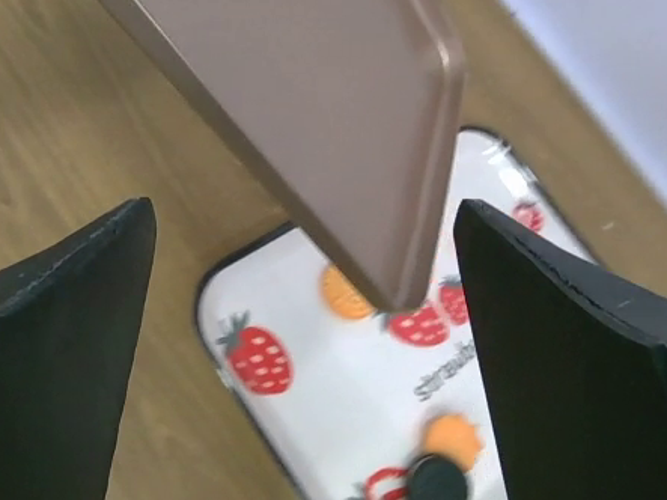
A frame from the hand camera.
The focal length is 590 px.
For the slowest grab of the round orange biscuit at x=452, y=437, should the gripper parked at the right or left edge of the picture be used? Left
Is the round orange biscuit closest to the left or right edge of the photo? Right
